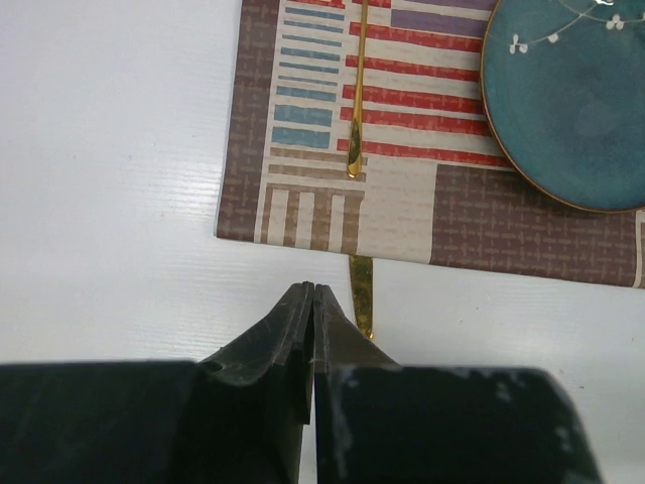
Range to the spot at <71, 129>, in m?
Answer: Relative to the camera, the spot at <71, 129> sits at a depth of 0.295 meters.
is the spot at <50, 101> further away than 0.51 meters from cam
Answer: No.
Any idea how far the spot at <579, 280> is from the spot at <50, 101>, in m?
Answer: A string stretched from the spot at <579, 280> to the spot at <50, 101> would measure 0.446 meters.
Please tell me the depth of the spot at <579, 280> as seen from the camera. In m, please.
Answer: Measured from the camera, the spot at <579, 280> is 0.332 meters away.
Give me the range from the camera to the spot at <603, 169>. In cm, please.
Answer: Relative to the camera, the spot at <603, 169> sits at a depth of 32.2 centimeters.
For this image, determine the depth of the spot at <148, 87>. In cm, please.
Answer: Relative to the camera, the spot at <148, 87> sits at a depth of 30.0 centimeters.
